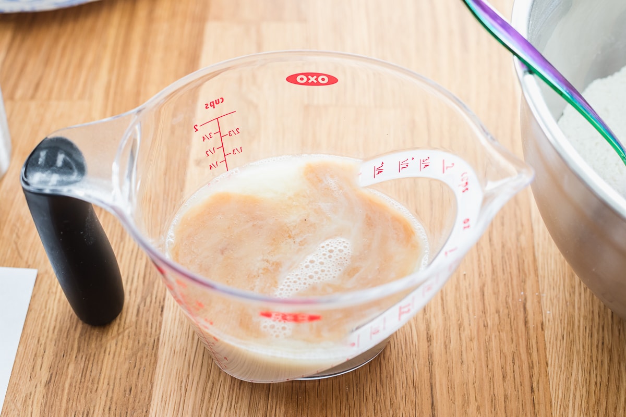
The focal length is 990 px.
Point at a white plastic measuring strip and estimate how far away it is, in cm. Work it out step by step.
Location: (453, 245)
Edges: (375, 344), (445, 153)
Size in the image = √((445 - 375)² + (344 - 153)²) = 203 px
Real size ≈ 7.0 cm
Distance = focal length · real size / size in the image = 990 · 7.0 / 203 = 34.1 cm
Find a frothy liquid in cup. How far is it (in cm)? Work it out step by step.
Location: (291, 256)
Edges: (197, 323), (379, 193)
Size in the image = √((379 - 197)² + (323 - 193)²) = 224 px
Real size ≈ 8.4 cm
Distance = focal length · real size / size in the image = 990 · 8.4 / 224 = 37.1 cm
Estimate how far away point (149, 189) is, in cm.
36.4
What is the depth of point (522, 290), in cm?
40.0
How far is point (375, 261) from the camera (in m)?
0.364
